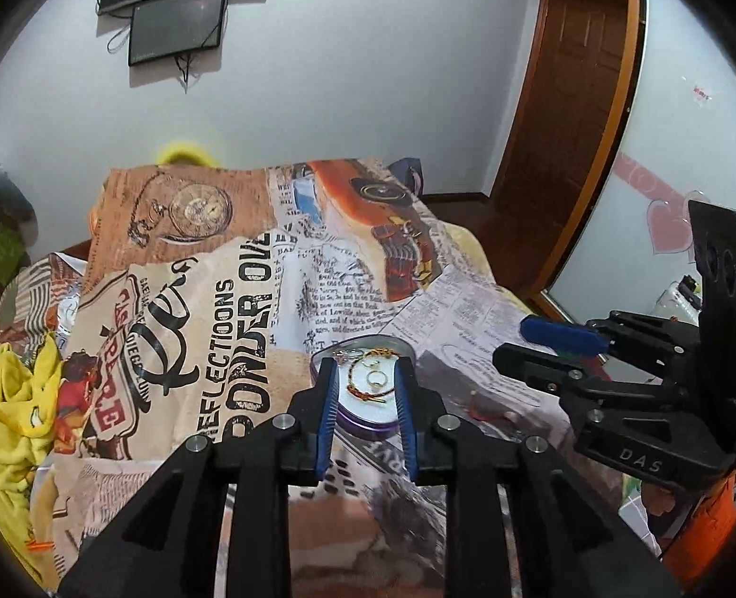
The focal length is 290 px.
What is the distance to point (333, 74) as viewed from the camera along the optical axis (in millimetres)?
1060

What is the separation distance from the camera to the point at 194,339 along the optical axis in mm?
264

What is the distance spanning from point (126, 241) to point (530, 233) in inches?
84.48

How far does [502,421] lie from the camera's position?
0.807ft

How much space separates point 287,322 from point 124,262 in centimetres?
34.3

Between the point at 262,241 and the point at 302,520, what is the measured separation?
334mm

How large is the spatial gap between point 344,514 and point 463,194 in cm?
226.1

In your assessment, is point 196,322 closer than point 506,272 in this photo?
Yes

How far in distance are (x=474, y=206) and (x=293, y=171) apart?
1.750 metres

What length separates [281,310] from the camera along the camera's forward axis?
0.306 meters

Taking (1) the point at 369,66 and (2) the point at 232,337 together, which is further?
(1) the point at 369,66

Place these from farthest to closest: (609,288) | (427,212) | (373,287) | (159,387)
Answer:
(609,288) > (427,212) > (373,287) > (159,387)

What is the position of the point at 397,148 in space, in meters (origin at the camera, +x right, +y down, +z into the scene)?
(0.175, -0.881, 1.538)

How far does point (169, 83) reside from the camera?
0.734 meters

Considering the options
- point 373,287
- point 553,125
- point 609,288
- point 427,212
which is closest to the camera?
point 373,287

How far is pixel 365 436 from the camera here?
234mm

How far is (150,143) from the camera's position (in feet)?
2.864

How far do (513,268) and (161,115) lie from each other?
1.992 m

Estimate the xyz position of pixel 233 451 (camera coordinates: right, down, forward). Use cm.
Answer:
(-3.8, 4.4, 6.9)

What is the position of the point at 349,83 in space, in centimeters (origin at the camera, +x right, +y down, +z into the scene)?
(-8.8, -104.2, 112.7)

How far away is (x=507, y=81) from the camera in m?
1.430

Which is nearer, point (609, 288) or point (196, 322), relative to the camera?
point (196, 322)

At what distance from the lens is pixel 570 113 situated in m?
1.196
